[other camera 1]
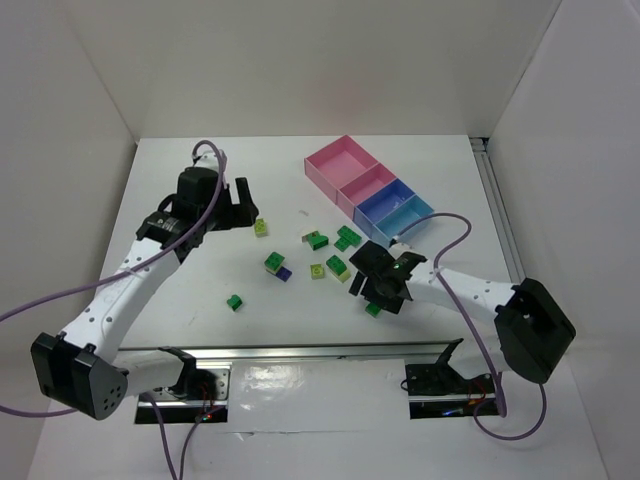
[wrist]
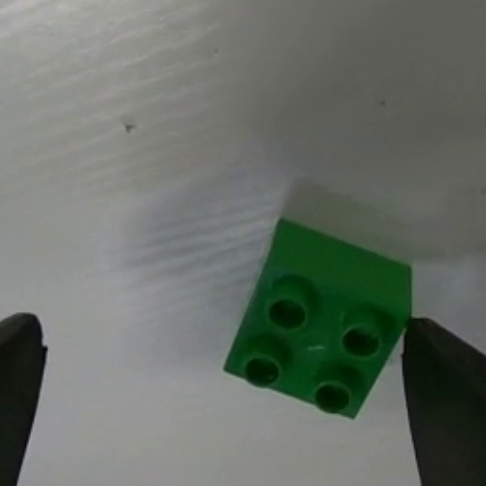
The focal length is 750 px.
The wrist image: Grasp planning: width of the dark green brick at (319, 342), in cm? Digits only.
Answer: 3.1
